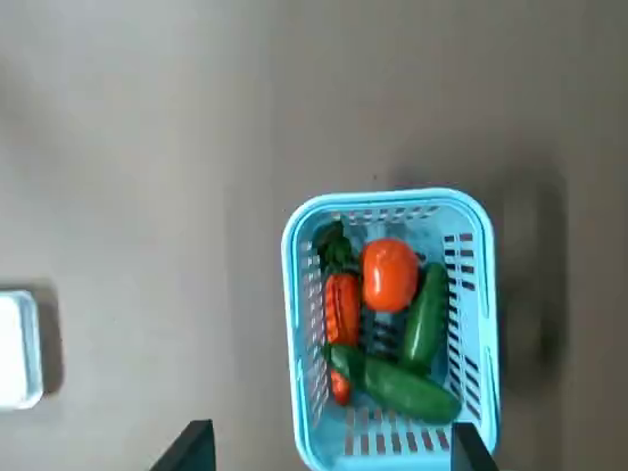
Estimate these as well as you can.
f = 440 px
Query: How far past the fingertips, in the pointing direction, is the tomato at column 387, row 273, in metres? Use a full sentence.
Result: The gripper's remaining advance to be level with the tomato at column 387, row 273 is 0.334 m.
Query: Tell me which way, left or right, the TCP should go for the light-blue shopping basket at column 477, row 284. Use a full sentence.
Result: With the gripper as reference, the light-blue shopping basket at column 477, row 284 sits to the right.
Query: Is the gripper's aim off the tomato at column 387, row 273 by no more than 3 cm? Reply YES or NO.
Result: NO
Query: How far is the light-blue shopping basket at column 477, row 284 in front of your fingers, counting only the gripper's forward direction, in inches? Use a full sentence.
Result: To be level with the light-blue shopping basket at column 477, row 284, the gripper must still advance 11.1 in.
